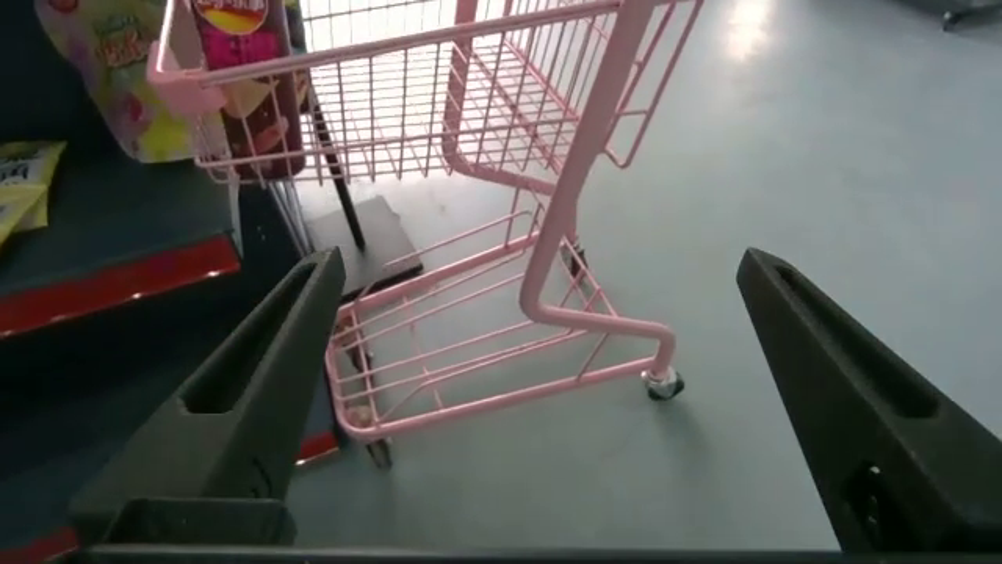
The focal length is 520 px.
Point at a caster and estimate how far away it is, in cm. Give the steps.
Location: (666, 381)
Edges: (645, 387), (684, 382)
Span in pixels = √((684 - 645)² + (387 - 382)²) = 39 px
Physical span ≈ 7.4 cm
Distance = focal length × physical span / span in pixels = 520 × 7.4 / 39 = 98.7 cm
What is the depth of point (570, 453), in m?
0.947
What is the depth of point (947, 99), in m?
1.712
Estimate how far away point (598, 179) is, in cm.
145.1
